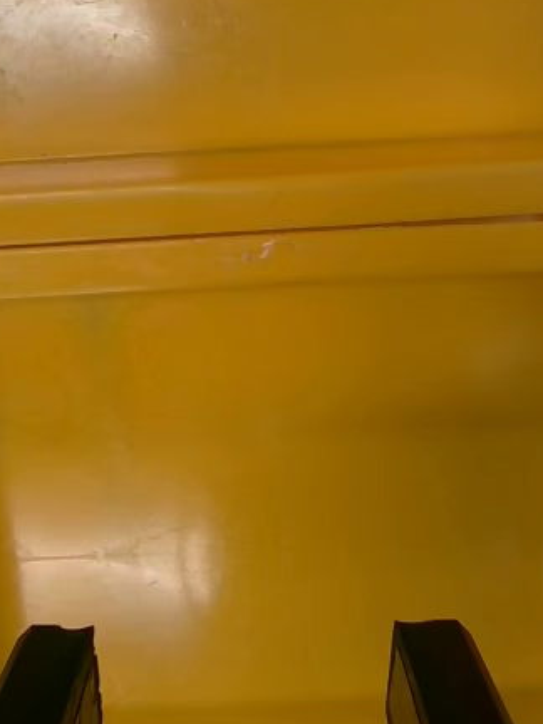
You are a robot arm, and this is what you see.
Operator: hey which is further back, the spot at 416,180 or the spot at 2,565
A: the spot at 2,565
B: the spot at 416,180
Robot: A: the spot at 2,565
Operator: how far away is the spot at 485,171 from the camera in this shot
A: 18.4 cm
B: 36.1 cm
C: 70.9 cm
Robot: A: 18.4 cm
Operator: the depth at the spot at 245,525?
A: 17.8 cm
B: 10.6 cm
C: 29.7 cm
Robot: C: 29.7 cm
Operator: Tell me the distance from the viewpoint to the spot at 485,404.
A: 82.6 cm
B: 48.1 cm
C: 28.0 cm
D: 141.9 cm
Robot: C: 28.0 cm
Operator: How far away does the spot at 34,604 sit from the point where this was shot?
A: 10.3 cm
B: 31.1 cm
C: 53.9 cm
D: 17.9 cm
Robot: B: 31.1 cm
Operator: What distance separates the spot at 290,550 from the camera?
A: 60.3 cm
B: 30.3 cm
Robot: B: 30.3 cm
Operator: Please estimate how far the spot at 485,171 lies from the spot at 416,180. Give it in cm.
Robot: 1.9 cm
